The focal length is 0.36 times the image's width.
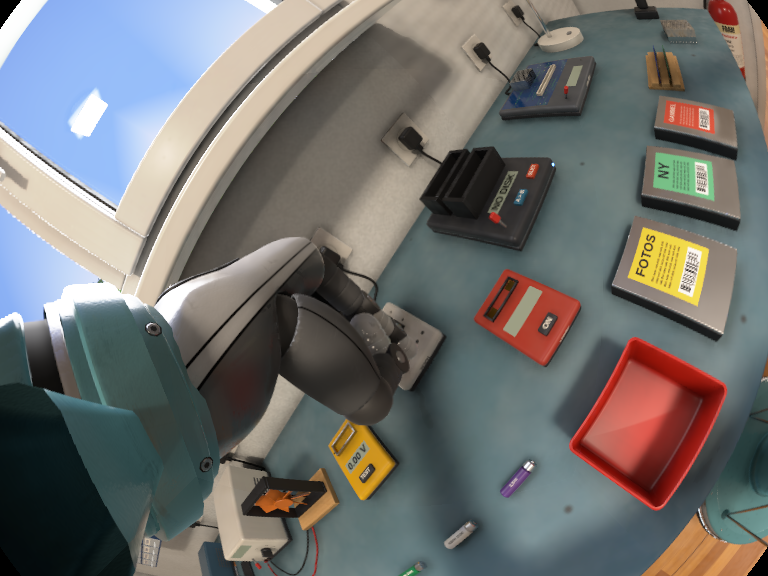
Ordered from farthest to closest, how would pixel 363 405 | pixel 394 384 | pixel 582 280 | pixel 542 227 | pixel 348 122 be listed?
pixel 348 122 > pixel 542 227 > pixel 582 280 > pixel 394 384 > pixel 363 405

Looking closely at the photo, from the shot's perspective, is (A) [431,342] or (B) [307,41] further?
(A) [431,342]

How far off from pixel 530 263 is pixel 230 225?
1.552ft

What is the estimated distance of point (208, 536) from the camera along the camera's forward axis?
1.936ft

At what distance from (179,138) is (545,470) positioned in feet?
1.92

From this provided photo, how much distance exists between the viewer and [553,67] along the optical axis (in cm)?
41.7

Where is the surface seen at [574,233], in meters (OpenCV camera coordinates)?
(0.259, -0.074, 0.314)

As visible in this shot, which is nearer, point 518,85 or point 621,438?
point 621,438

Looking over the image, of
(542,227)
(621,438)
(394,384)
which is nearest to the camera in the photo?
(394,384)

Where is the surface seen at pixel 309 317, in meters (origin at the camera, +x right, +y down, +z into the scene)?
(-0.023, 0.009, 0.084)

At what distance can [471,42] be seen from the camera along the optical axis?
0.49 metres

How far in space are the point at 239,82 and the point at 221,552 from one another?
1.16 meters

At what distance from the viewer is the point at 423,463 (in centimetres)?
32.4

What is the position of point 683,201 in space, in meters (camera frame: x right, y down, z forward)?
(0.353, -0.102, 0.179)

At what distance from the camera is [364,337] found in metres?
0.13

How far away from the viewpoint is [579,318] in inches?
10.58

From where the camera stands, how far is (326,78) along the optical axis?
15.74 inches

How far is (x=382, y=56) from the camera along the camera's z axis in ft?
1.40

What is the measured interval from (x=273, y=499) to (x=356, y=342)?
0.46m

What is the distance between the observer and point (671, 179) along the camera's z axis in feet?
0.64

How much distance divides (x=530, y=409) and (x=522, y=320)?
0.10 meters

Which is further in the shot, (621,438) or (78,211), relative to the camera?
(78,211)

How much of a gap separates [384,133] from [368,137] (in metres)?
0.04
